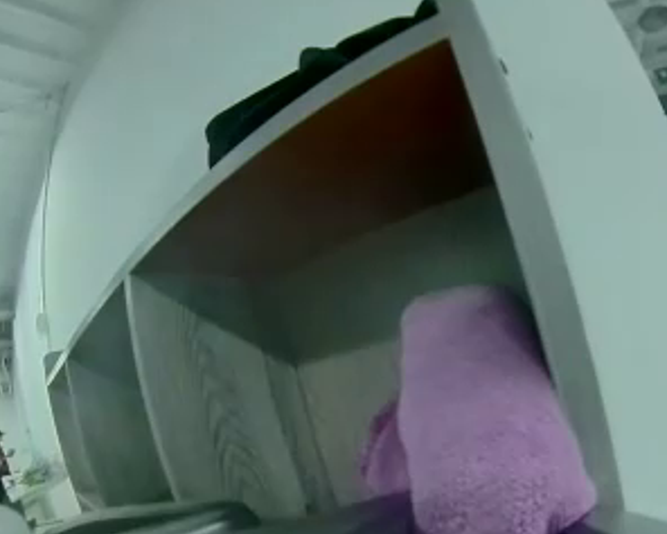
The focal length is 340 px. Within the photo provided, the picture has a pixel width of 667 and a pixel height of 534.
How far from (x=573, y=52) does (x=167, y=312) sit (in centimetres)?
34.2

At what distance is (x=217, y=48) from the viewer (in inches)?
19.72

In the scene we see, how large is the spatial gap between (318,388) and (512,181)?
26.7 centimetres

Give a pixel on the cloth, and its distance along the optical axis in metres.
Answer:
[478,476], 0.065 metres

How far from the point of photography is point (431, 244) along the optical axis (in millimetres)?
240

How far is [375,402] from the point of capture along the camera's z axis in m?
0.264

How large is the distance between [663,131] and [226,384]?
361 millimetres

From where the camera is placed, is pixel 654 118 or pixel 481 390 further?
pixel 654 118

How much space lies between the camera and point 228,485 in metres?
0.235

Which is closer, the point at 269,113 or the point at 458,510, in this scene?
the point at 458,510

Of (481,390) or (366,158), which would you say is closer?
(481,390)

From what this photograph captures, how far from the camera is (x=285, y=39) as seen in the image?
1.281 ft

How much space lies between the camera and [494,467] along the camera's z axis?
6.4 cm

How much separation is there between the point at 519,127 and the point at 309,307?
25.5cm

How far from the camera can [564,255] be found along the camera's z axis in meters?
0.072

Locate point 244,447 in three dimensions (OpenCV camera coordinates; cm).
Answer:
(-7.8, 13.6, 25.9)

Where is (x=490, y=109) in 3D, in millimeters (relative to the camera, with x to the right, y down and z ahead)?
(41, -47, 88)

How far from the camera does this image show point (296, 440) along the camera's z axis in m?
0.294
